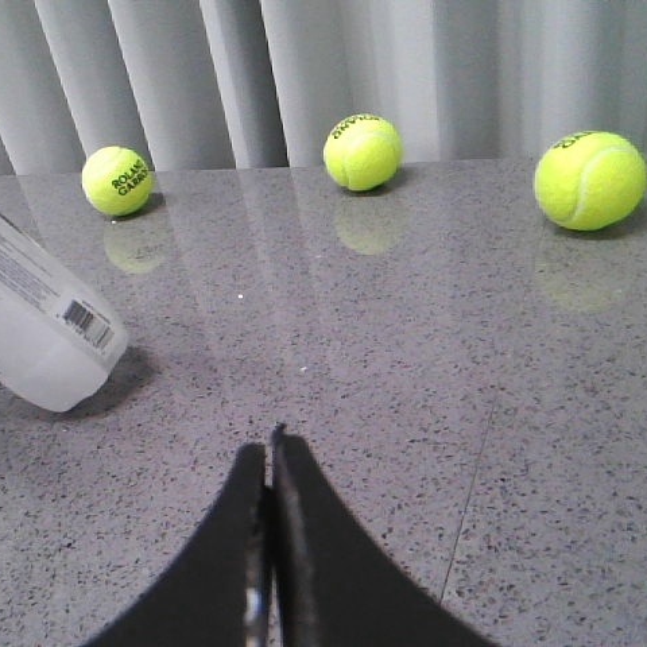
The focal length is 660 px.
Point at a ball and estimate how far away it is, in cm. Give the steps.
Location: (593, 174)
Opposite edges: (569, 137), (611, 222)
Size in the image = sqrt((611 - 569)**2 + (222 - 137)**2) = 95 px
Actual size ~ 6.4 cm
Distance = focal length * actual size / size in the image = 660 * 6.4 / 95 = 44.5 cm
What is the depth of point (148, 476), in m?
0.34
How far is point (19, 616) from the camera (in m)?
0.28
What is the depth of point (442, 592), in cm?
25.3
